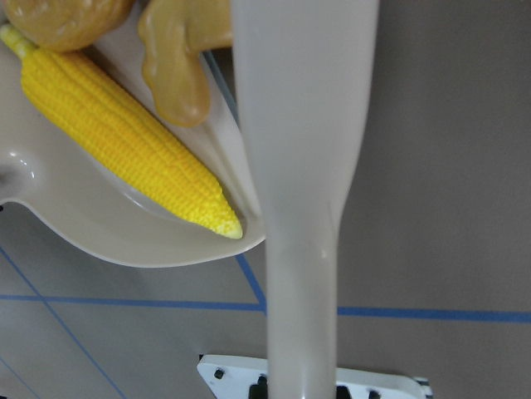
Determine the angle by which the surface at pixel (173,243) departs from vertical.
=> 18°
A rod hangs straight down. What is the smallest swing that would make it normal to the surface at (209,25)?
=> 3°
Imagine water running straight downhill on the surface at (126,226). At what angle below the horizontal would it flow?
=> 87°
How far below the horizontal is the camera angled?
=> 48°
